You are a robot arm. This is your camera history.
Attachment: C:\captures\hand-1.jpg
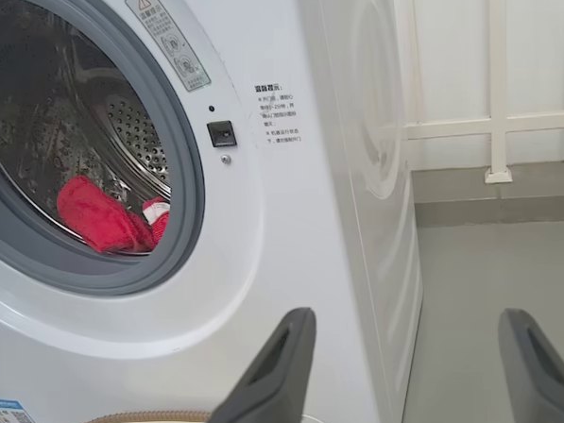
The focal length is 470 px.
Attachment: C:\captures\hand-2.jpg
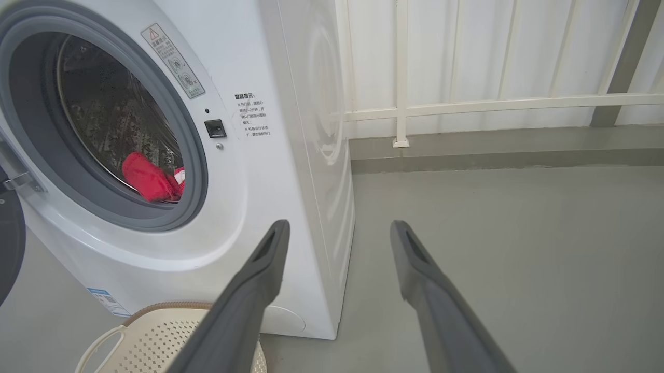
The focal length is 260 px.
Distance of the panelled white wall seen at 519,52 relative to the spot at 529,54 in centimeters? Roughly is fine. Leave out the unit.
5
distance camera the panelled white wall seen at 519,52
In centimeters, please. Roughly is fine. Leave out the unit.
91
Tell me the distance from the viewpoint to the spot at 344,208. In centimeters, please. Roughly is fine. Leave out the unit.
61
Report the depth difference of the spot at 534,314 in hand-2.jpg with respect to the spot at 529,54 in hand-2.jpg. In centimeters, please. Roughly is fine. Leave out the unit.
-42
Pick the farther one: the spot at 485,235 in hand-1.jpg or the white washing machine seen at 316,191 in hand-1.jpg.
spot at 485,235 in hand-1.jpg
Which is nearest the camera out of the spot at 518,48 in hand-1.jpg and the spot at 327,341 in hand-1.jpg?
spot at 327,341 in hand-1.jpg
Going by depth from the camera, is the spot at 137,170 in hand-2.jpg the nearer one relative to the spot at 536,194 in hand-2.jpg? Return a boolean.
true
